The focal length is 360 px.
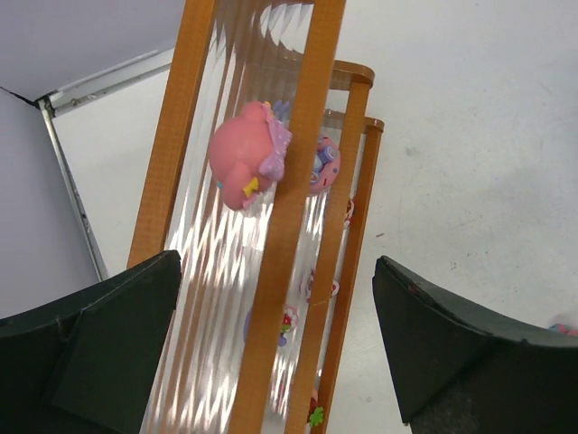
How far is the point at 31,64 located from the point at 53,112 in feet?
0.294

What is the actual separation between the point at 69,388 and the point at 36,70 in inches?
22.94

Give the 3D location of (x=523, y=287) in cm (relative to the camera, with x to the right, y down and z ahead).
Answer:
(33.3, 9.4, 49.6)

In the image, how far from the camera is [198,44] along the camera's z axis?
9.24 inches

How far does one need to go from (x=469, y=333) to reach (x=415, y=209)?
466 mm

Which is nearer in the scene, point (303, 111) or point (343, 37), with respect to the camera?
point (303, 111)

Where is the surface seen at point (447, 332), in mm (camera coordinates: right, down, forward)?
(36, 25, 79)

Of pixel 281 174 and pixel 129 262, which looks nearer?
pixel 281 174

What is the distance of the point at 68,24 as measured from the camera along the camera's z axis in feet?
1.475

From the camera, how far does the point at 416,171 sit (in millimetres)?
514

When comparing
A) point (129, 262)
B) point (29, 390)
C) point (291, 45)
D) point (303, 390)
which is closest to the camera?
point (29, 390)

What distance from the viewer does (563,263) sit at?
495mm

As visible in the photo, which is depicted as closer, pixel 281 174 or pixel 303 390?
pixel 281 174

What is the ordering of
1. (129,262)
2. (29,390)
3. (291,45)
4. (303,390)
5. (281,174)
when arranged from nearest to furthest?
(29,390) < (281,174) < (129,262) < (291,45) < (303,390)

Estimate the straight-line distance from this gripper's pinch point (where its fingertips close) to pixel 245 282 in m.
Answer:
0.089

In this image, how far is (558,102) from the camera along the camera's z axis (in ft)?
1.669

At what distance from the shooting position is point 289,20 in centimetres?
25.2

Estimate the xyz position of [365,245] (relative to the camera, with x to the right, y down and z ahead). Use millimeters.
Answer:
(112, 35, 511)

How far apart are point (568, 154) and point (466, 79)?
0.592 ft

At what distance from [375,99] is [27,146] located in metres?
0.517

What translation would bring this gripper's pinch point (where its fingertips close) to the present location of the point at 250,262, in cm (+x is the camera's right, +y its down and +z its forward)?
(-1.9, 1.0, 8.2)

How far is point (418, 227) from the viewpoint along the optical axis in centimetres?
50.9

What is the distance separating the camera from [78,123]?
545 millimetres

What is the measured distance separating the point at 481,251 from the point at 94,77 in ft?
2.132

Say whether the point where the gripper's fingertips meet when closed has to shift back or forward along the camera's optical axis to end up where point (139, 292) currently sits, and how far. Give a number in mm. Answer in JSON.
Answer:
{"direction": "back", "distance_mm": 38}

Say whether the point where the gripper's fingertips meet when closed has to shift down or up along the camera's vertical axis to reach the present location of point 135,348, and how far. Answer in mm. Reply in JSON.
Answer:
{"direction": "down", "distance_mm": 22}

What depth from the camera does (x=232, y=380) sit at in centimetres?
22.8
